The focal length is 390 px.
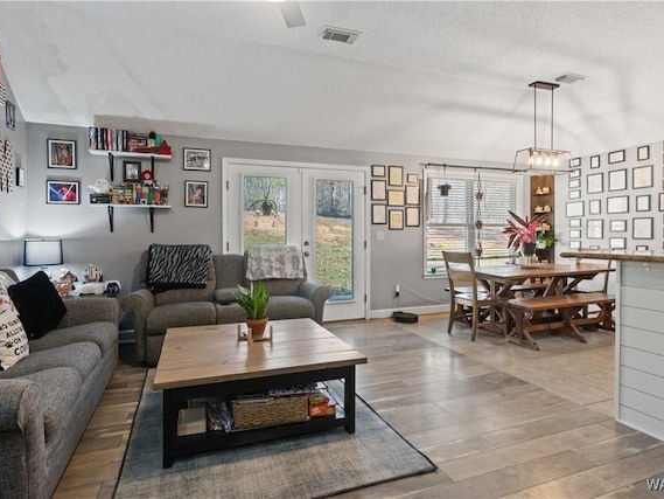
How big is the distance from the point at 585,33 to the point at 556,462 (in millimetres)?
3080

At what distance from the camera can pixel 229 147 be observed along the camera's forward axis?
4.52m

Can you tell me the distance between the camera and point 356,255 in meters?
5.17

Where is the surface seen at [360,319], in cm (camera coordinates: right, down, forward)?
(37, 93, 518)

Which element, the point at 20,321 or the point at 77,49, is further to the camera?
the point at 77,49

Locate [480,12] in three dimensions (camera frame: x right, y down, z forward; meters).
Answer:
(1.05, -1.67, 2.77)

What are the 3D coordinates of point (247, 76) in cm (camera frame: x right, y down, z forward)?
(-80, -165, 372)

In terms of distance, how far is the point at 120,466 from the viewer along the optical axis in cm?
193

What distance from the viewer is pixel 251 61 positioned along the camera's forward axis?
3562 mm

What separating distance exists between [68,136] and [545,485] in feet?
15.7

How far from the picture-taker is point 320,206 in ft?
16.3

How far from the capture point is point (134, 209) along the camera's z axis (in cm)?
418

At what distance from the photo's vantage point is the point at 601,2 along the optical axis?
2682 mm

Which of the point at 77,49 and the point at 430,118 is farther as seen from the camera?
the point at 430,118

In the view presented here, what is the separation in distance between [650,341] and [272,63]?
11.6ft

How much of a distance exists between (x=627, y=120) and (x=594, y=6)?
262 cm

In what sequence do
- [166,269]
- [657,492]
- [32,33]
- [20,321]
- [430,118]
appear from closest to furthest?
[657,492] < [20,321] < [32,33] < [166,269] < [430,118]

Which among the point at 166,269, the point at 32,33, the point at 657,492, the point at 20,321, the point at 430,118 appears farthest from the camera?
the point at 430,118

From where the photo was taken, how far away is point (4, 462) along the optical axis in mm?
1420

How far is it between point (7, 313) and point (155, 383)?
1.14 m

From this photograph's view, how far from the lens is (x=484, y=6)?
107 inches

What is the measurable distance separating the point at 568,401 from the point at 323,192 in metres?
3.37

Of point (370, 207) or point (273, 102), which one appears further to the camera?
point (370, 207)
